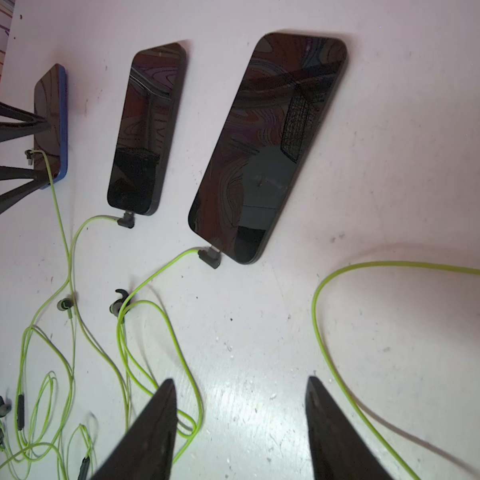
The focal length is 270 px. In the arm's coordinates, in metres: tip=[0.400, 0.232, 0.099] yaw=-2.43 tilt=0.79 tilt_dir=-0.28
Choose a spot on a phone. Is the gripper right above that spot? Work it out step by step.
Phone: pixel (289, 82)
Where the gripper would land: (311, 348)
Error right in the picture ≈ -0.005 m
Error up in the picture ≈ 0.168 m
Picture right, in the arm's axes = (cos(yaw), sin(yaw)) = (cos(-2.43), sin(-2.43)) = (-0.757, -0.653)
Picture up, in the arm's axes = (-sin(yaw), cos(yaw)) = (0.653, -0.757)
Move = error right × picture right + error up × picture up = -0.005 × (-0.757, -0.653) + 0.168 × (0.653, -0.757) = (0.113, -0.124) m
New position = tip + move = (0.400, 0.232) + (0.113, -0.124) = (0.513, 0.108) m
Distance to move = √(0.113² + (-0.124)²) = 0.168 m
Lined up (within 0.02 m)? 0.168 ≥ 0.02, so no
